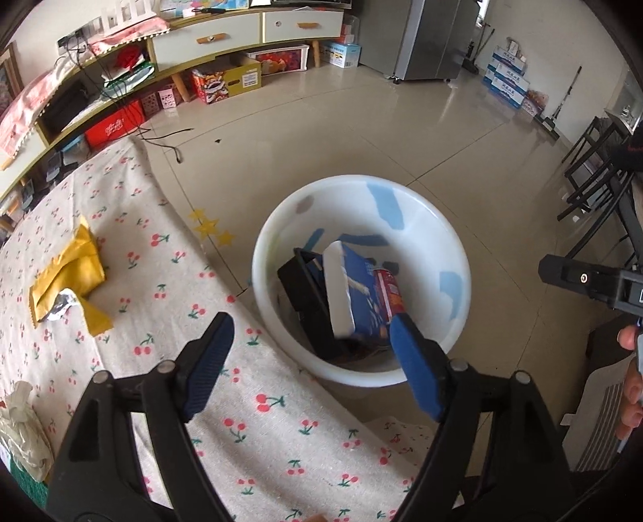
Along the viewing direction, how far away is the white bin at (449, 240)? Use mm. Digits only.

207

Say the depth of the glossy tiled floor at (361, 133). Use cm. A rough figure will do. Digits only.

79

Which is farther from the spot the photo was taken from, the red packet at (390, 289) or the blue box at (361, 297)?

red packet

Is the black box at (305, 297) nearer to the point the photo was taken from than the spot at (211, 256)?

Yes.

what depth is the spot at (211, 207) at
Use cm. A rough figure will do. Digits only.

59

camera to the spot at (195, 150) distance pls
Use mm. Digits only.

693

